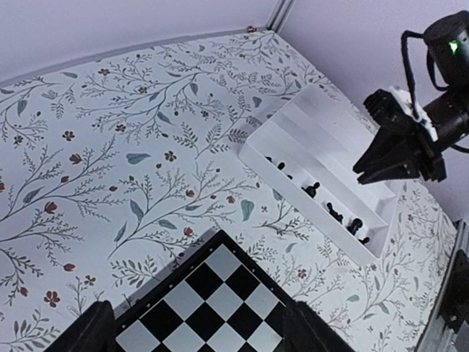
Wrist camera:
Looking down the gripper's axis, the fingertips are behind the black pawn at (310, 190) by 31.0 cm.
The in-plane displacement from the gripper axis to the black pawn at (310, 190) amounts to 16.6 cm to the right and 13.3 cm down.
